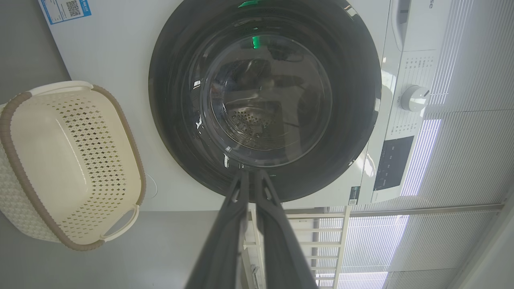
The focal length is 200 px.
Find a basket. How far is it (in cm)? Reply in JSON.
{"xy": [72, 175], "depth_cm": 43.1}
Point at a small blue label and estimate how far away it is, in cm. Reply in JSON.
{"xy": [70, 10], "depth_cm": 36.5}
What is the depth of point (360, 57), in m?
0.350
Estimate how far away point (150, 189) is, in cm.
54.9
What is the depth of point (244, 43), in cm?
38.9
